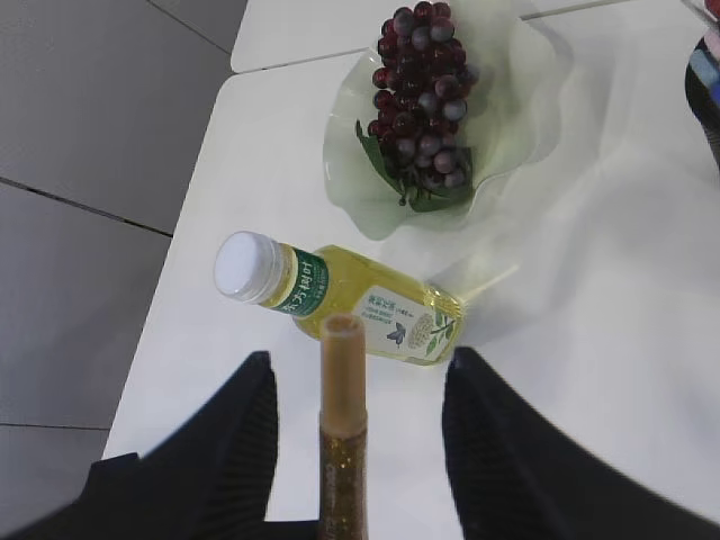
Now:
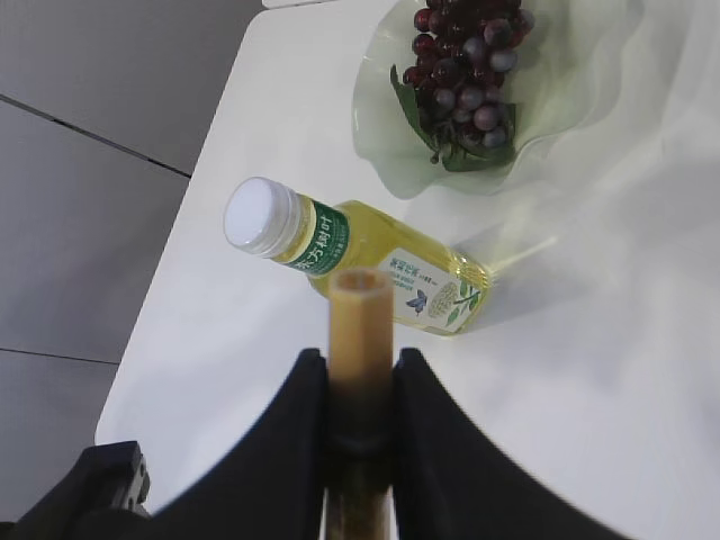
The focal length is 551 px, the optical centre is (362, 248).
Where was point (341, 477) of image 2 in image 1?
moved
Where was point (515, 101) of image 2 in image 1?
[470, 145]
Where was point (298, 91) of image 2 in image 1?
[271, 148]
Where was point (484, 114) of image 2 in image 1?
[442, 158]
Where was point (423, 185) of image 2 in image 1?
[394, 226]
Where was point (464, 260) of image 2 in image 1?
[437, 292]
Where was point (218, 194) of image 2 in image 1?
[201, 249]
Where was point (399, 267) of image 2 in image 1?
[377, 302]
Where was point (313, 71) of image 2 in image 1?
[284, 128]
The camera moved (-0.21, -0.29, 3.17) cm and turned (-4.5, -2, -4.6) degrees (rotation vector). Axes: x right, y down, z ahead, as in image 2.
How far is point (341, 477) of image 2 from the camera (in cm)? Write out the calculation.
Match in image 1: it moved, so can't triangulate
Depth by eye ≈ 10.4 cm
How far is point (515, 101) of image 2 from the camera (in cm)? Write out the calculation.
Match in image 1: (470, 145)
Lens distortion: small
With the camera's turn undone = (470, 145) rotated by (4.5, 2, 4.6) degrees = (502, 109)
Shift in x = 502 - 515 = -13 px
Pixels from centre = 502 - 362 = 140 px
Depth = (focal length * move right - pixels from centre * move ahead) / shift = (551 * (-0.21) - 140 * 3.17) / (-13) = (-115.71 - 443.8) / (-13) = -559.51 / (-13) = 43.0 cm
